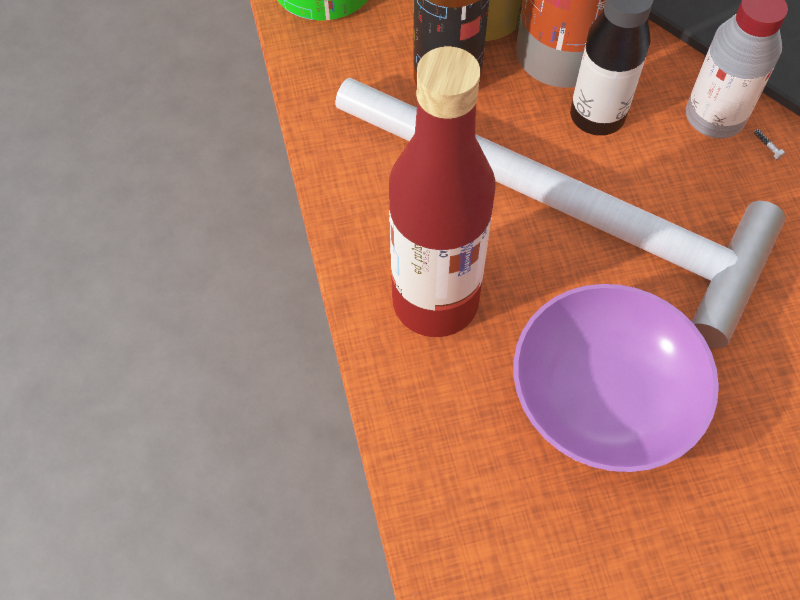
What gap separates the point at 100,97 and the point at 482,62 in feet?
3.71

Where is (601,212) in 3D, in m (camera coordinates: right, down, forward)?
(0.140, -0.061, 0.660)

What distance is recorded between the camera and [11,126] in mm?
1645

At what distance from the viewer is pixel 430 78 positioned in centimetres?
44.9

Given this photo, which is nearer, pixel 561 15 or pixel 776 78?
pixel 561 15

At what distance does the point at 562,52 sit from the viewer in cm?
70.8

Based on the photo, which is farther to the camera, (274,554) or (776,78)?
(274,554)

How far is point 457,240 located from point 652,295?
0.16 metres

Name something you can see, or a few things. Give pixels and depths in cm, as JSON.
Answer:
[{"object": "bottle", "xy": [737, 68], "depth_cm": 65.2}]

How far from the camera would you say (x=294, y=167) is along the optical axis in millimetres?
708

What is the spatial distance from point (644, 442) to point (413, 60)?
1.104 feet

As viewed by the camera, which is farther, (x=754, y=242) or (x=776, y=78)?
(x=776, y=78)

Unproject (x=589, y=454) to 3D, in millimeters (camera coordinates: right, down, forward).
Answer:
(117, 95, 587)

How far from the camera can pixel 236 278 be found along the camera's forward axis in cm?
150.2

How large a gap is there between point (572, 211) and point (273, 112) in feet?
3.53

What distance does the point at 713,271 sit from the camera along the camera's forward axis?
64.2 cm

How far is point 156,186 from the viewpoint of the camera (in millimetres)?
1585

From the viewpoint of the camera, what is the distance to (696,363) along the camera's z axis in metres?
0.61
